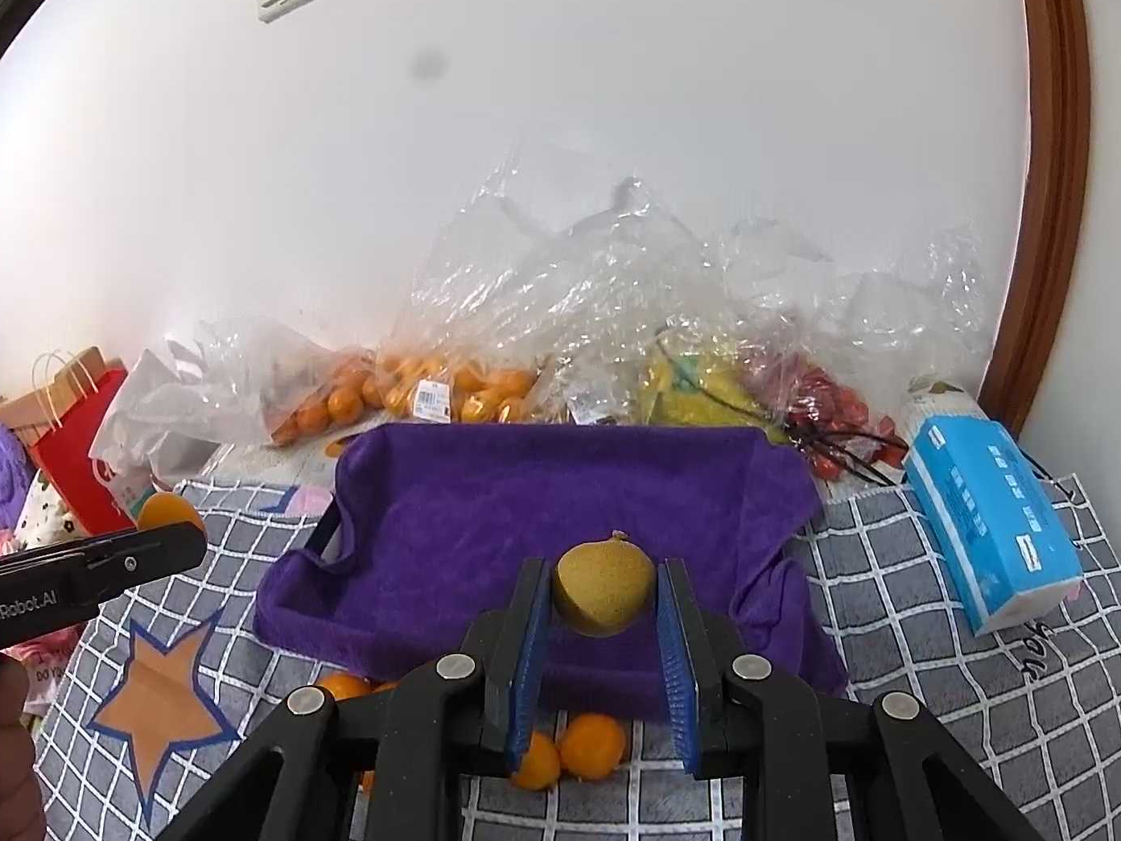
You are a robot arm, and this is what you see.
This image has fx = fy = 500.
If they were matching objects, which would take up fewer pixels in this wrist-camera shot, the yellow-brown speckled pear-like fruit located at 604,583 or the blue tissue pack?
The blue tissue pack

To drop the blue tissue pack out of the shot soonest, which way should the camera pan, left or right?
Left

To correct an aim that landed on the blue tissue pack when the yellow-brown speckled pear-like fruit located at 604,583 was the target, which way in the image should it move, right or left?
Left

